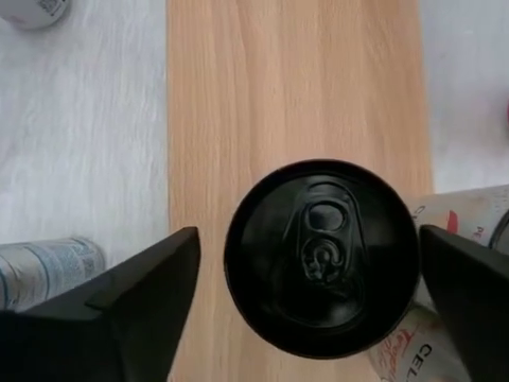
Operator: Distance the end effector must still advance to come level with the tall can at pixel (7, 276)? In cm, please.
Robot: 6.0 cm.
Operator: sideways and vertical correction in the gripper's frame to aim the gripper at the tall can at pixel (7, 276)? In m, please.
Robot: Left 0.156 m; down 0.052 m.
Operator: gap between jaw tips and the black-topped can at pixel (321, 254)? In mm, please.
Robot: 9 mm.
